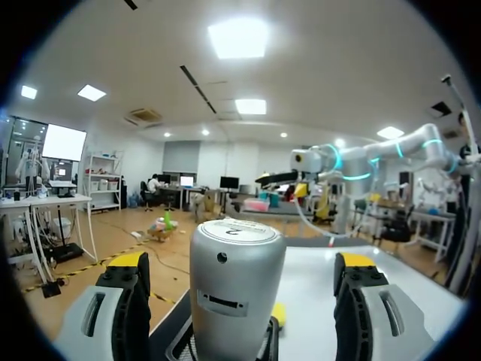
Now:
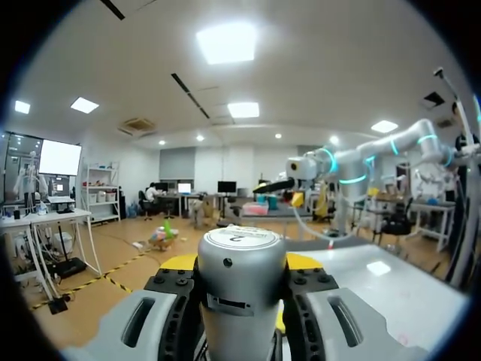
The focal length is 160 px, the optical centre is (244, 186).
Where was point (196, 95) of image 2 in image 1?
[204, 88]
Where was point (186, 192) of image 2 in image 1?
[188, 185]
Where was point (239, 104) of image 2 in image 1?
[246, 100]
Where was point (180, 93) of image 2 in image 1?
[188, 86]
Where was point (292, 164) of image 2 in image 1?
[297, 155]
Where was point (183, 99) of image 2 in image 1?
[190, 92]
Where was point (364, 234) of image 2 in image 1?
[364, 238]
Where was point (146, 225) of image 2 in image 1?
[147, 215]
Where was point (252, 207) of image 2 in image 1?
[253, 203]
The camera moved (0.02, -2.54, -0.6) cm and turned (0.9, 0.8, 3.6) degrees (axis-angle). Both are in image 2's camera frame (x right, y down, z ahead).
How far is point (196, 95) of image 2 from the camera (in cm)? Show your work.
In image 1: (204, 88)
Lens distortion: too large to triangulate
Depth ≈ 242.4 cm
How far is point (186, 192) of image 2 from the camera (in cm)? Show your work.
In image 1: (188, 185)
Lens distortion: small
Without the rotation = (188, 185) rotated by (-0.9, -0.8, -3.6) degrees = (186, 191)
Shift in y = 191 - 192 = -1 px, too small to triangulate
Depth ≈ 481.6 cm
